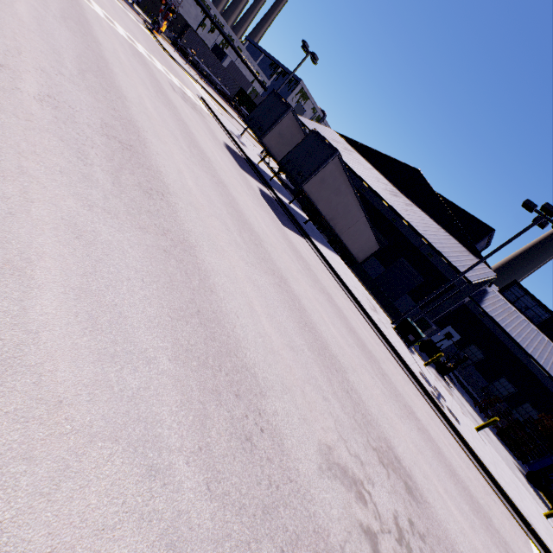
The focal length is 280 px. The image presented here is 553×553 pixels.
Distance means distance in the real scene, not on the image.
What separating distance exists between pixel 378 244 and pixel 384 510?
25.3 metres

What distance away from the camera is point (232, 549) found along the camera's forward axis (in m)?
2.46

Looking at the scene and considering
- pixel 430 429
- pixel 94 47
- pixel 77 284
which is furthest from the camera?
pixel 94 47

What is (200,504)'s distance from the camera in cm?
252

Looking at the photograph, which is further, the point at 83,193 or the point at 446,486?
the point at 446,486

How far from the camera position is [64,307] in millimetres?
2809

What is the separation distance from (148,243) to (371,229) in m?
22.3

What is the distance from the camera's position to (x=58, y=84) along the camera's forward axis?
6.09 metres

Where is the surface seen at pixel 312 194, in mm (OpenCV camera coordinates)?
(2182, -4970, 16828)

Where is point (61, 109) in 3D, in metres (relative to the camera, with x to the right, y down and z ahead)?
(-4.24, -3.30, 5.46)

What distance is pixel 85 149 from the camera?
16.7 ft

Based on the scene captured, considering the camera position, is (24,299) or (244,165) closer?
(24,299)

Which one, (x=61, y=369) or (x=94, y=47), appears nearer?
(x=61, y=369)

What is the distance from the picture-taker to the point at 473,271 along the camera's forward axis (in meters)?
20.2

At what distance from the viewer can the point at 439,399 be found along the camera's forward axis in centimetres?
1269

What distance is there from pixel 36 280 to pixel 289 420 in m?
3.70

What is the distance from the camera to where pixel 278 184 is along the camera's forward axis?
24.0 m

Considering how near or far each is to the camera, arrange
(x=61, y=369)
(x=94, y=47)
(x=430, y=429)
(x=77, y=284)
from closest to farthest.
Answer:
1. (x=61, y=369)
2. (x=77, y=284)
3. (x=430, y=429)
4. (x=94, y=47)

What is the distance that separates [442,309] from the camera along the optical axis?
24094mm

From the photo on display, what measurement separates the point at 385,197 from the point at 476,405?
18947mm

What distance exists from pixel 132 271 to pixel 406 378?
1196 centimetres

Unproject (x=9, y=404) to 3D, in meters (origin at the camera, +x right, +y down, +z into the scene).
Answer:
(-1.94, 0.94, 2.02)

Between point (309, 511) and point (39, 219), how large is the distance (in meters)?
4.81
